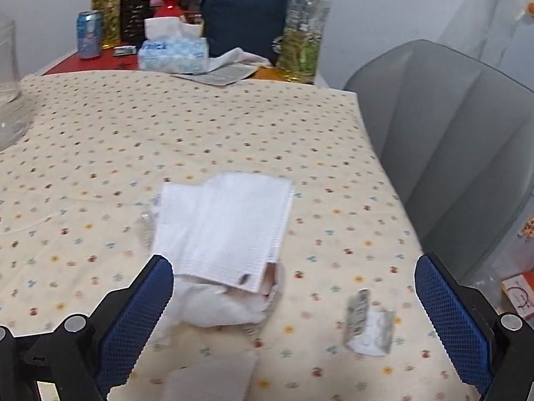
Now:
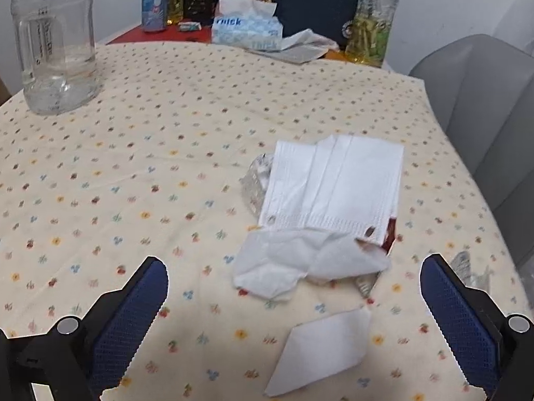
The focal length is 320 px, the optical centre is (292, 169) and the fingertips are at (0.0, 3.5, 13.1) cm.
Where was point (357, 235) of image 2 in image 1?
[231, 282]
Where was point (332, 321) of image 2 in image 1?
[210, 366]
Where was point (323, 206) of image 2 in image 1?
[202, 252]
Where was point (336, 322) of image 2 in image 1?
[214, 367]
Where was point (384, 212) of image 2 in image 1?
[261, 257]
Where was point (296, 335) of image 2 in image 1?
[174, 379]
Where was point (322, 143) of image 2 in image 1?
[209, 182]
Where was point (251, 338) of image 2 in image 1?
[139, 378]
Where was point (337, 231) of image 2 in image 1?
[212, 279]
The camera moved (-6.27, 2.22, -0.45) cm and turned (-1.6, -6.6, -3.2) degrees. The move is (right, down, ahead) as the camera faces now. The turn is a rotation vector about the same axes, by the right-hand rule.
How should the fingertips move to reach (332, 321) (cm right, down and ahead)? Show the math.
In image 1: (210, 366)
Lens distortion: too large to triangulate
Depth by eye: about 18.0 cm
Right of the camera: about 2.5 cm
Down from the camera: about 9.3 cm
Offset = (right, down, depth) - fingertips = (2.5, 9.3, 18.0) - (0.0, 3.5, 13.1) = (2.5, 5.8, 4.9) cm
Between the fingers? no
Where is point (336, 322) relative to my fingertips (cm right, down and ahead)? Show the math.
In image 1: (214, 367)
Lens distortion: too large to triangulate
Depth by eye: about 18.0 cm
Right of the camera: about 2.7 cm
Down from the camera: about 9.4 cm
Offset = (right, down, depth) - fingertips = (2.7, 9.4, 18.0) - (0.0, 3.5, 13.1) = (2.7, 5.9, 4.9) cm
Between the fingers? no
